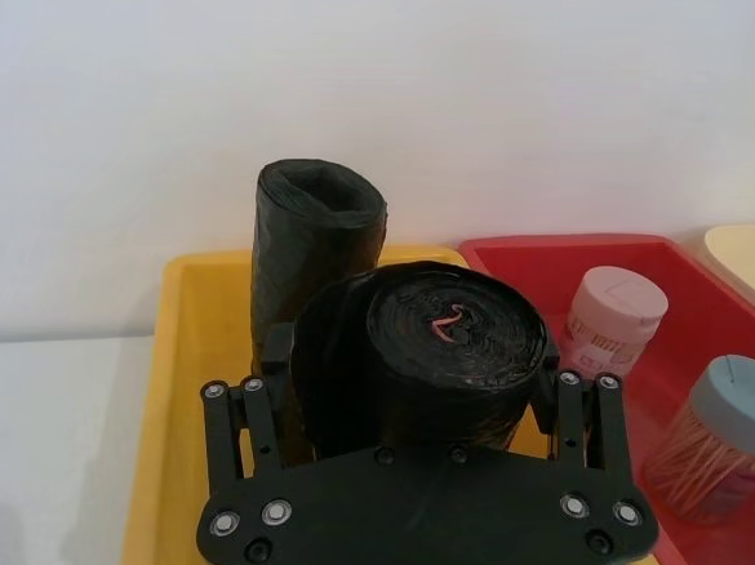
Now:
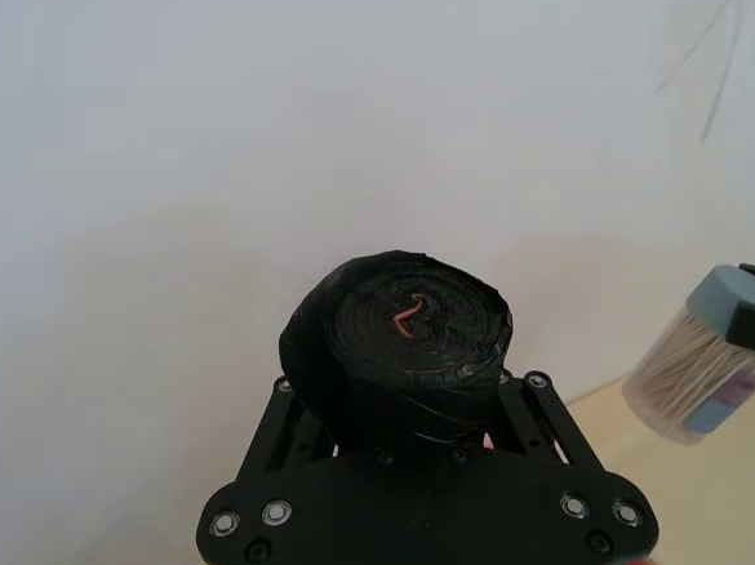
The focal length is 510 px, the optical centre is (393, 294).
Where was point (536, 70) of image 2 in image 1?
out of view
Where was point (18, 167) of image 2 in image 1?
out of view
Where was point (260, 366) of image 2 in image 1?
[490, 14]
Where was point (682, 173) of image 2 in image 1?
out of view
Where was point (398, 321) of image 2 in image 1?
moved
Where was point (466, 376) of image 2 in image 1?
on the gripper
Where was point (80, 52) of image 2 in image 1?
out of view
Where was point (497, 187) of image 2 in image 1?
out of view
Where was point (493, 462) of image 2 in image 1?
on the gripper
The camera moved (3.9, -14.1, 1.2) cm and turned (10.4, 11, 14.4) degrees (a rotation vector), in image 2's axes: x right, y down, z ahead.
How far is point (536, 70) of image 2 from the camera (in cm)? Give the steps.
In image 1: out of view, so can't triangulate
Estimated depth ≈ 33.6 cm
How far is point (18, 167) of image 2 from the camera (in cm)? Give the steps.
In image 1: out of view, so can't triangulate
Estimated depth ≈ 19.9 cm
